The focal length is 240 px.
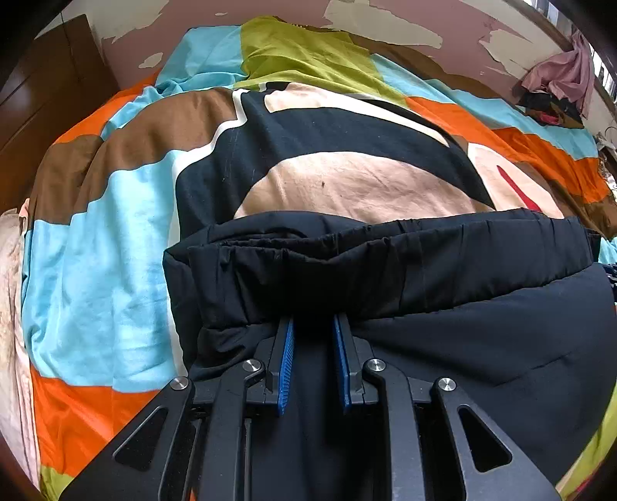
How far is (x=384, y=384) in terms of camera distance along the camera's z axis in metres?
0.068

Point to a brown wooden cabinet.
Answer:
(46,96)

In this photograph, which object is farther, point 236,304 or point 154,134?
point 154,134

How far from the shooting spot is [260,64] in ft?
1.033

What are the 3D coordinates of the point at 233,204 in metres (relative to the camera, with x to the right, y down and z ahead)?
(-0.057, -0.041, 0.165)

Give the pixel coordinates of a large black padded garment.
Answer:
(463,308)

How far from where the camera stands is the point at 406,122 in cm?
19.4

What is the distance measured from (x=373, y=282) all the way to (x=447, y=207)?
124mm

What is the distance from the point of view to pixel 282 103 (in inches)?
7.74

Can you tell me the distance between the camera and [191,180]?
167 millimetres

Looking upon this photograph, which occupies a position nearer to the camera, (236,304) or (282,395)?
(282,395)

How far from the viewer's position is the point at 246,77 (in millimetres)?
327

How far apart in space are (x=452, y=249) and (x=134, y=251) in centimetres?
23.0

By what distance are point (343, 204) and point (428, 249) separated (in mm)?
69

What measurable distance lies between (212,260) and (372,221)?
0.113 metres

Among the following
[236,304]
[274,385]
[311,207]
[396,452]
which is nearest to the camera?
[396,452]

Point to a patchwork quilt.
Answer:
(96, 270)

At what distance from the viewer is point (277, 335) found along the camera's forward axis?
10.1cm

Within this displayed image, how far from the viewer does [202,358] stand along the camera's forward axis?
107 millimetres

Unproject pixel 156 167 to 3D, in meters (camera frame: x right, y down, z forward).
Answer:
(-0.143, -0.086, 0.174)
